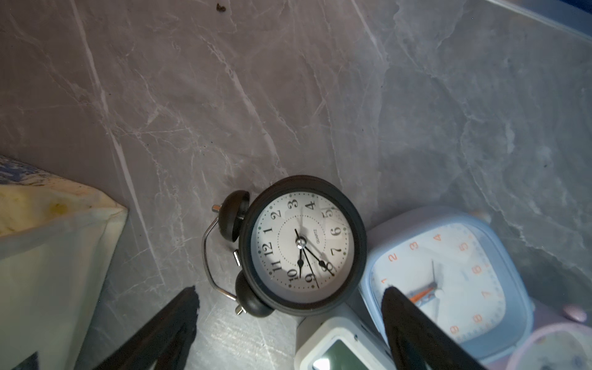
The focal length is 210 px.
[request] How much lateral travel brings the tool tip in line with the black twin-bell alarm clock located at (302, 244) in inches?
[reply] right: 0.3
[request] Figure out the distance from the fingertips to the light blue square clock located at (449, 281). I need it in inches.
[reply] 4.6
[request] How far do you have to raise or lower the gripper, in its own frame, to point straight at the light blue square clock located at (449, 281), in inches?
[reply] down: 1.3
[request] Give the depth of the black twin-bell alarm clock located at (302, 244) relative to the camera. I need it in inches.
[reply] 5.5
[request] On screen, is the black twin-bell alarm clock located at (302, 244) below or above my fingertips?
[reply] above
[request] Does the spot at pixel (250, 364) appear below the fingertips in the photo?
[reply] yes
